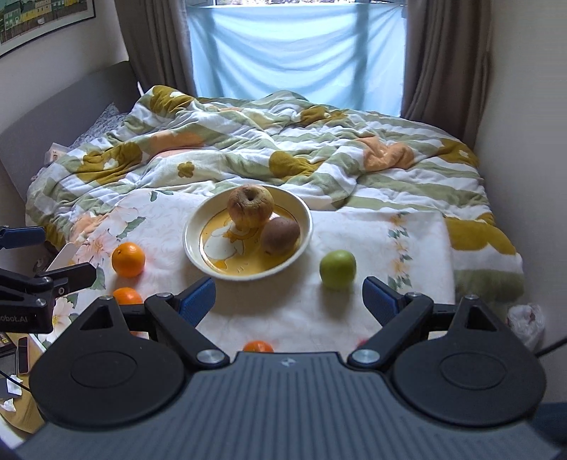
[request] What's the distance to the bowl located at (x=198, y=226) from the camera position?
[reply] That's 408 mm.
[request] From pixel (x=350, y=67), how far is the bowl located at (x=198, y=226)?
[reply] Just about 1299 mm.
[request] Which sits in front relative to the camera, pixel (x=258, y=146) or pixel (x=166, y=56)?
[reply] Pixel (x=258, y=146) is in front.
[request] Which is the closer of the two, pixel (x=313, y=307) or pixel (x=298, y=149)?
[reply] Pixel (x=313, y=307), I think.
